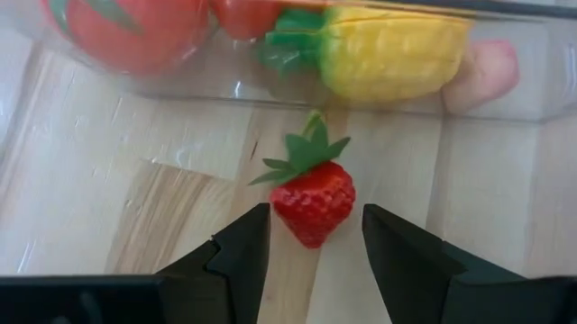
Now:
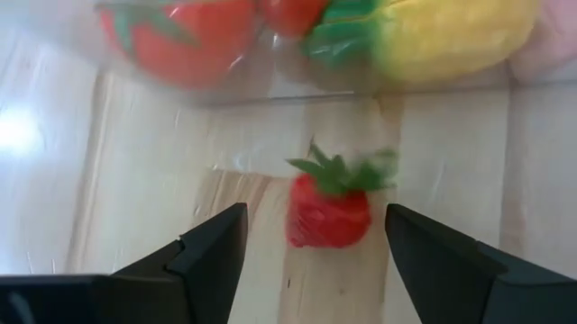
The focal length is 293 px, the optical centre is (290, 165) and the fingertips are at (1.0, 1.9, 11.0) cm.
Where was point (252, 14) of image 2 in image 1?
[208, 10]
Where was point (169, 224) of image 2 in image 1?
[96, 216]
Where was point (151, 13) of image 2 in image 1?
out of view
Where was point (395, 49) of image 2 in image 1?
[338, 65]
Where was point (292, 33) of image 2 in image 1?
[246, 36]
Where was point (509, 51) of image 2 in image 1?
[441, 83]
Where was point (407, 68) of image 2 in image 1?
[349, 85]
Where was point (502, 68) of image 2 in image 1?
[438, 99]
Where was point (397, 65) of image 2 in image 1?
[339, 80]
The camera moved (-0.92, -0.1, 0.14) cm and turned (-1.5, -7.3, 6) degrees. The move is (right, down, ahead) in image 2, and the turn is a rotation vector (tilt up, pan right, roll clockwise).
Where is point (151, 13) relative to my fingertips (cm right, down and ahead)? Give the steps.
Same point in image 1: out of view, so can't triangulate
Depth by eye ≈ 9.3 cm
Right of the camera = (x − centre x) × depth / focal length = (151 − 290) × 9.3 / 293 = -4.4 cm
Down from the camera = (y − centre y) × depth / focal length = (13 − 165) × 9.3 / 293 = -4.8 cm
From the fingertips = (right, down, depth) − fingertips = (-4.4, -4.8, 9.3) − (1.0, 1.9, 11.0) = (-5.4, -6.7, -1.7) cm
Would the fingertips close on that exact spot? no
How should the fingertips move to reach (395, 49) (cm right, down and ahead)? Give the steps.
Same point in image 1: (338, 65)
Lens distortion: small
With the camera's turn undone = (338, 65) rotated by (1.5, 7.3, -6) degrees = (366, 47)
Parallax in x = 366 − 395 = -29 px
Pixels from centre = 366 − 290 = 76 px
Depth = (focal length × move right − pixels from centre × move ahead) / parallax = (293 × (-0.92) − 76 × 0.14) / (-29) = (-269.56 − 10.64) / (-29) = -280.2 / (-29) = 9.7 cm
Right of the camera = (x − centre x) × depth / focal length = (395 − 290) × 9.7 / 293 = 3.5 cm
Down from the camera = (y − centre y) × depth / focal length = (49 − 165) × 9.7 / 293 = -3.8 cm
From the fingertips = (right, down, depth) − fingertips = (3.5, -3.8, 9.7) − (1.0, 1.9, 11.0) = (2.5, -5.7, -1.3) cm
Would the fingertips close on that exact spot? no
